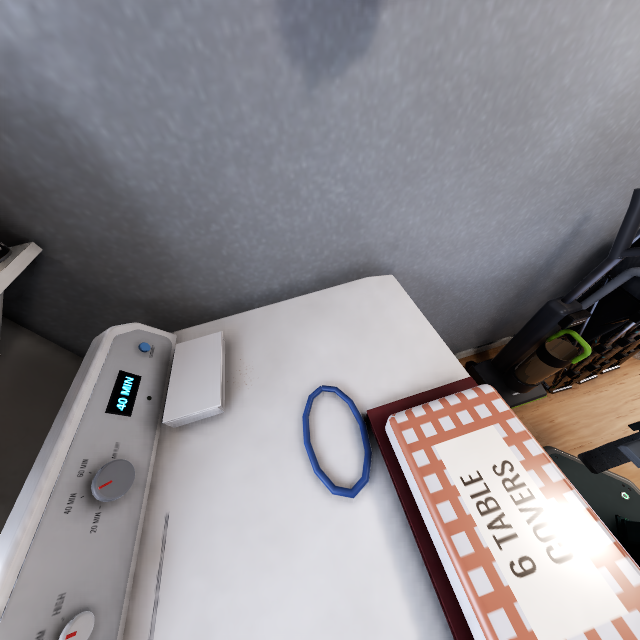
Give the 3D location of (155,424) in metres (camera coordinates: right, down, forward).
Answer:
(-0.315, 0.200, 0.433)

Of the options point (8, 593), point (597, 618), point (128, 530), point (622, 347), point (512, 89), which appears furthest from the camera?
point (622, 347)

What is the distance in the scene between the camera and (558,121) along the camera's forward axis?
0.508 m

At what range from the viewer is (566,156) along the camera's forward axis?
0.579m

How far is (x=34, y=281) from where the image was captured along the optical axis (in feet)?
1.535

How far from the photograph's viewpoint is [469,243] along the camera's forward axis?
2.355ft

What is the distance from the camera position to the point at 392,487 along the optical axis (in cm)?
33.9

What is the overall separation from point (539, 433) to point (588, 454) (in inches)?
45.13

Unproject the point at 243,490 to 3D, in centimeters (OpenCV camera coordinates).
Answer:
(-12.2, 27.1, 36.0)

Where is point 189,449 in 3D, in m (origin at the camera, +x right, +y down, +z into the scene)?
(-0.236, 0.234, 0.409)

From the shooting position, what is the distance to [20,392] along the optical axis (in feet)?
1.625

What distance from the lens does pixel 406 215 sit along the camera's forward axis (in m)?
0.583

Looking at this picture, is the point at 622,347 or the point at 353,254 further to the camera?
the point at 622,347

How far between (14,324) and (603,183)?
161.7cm

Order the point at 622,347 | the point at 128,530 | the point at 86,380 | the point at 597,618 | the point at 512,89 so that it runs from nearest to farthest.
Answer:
1. the point at 597,618
2. the point at 128,530
3. the point at 86,380
4. the point at 512,89
5. the point at 622,347

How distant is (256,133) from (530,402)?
1.679 meters

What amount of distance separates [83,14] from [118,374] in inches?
19.49

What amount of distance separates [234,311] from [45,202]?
39.6 cm

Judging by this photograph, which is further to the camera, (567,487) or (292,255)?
(292,255)

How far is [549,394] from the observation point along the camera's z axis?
4.087ft

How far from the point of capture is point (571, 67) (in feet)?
1.437

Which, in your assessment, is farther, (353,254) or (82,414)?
(353,254)

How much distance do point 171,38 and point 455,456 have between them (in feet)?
2.144
